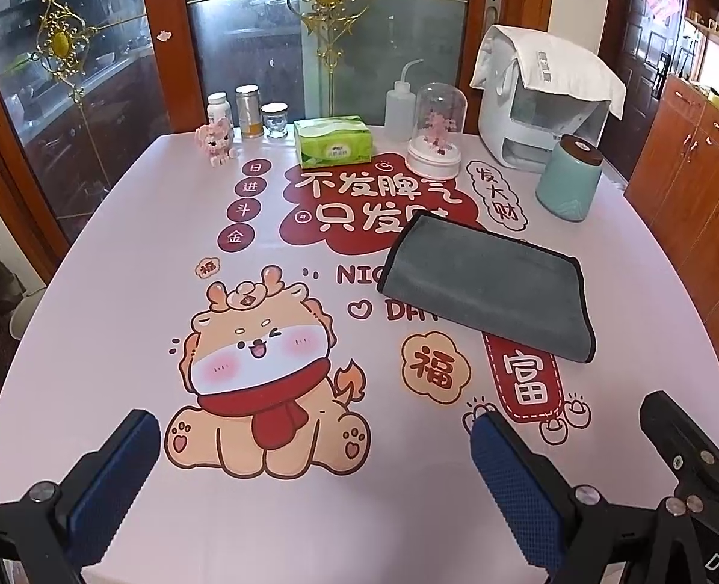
Question: Determine whether the surface at (535, 245) is positioned farther from the camera than the surface at (198, 399).
Answer: Yes

Question: Guess how far the surface at (118, 456) is from the lens. Use centimeters. A rough figure will do. Reply in plain English.
Answer: The surface at (118, 456) lies at roughly 7cm from the camera.

Question: Find the depth of the surface at (401, 410). Use centimeters. A rough figure will do. Reply in plain English.
Answer: The surface at (401, 410) lies at roughly 37cm from the camera.

